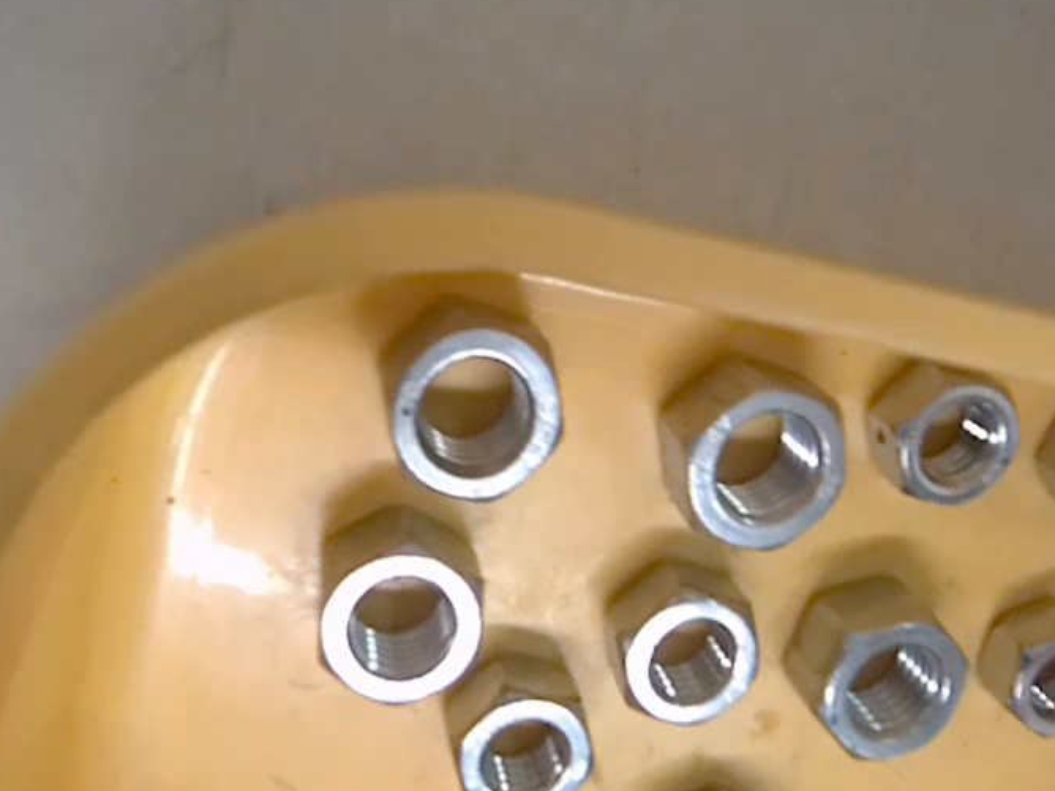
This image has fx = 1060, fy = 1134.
The depth of the shiny silver hex nut at (x=747, y=428) is 16 cm.
The width across the shiny silver hex nut at (x=747, y=428) works out to 3 cm.
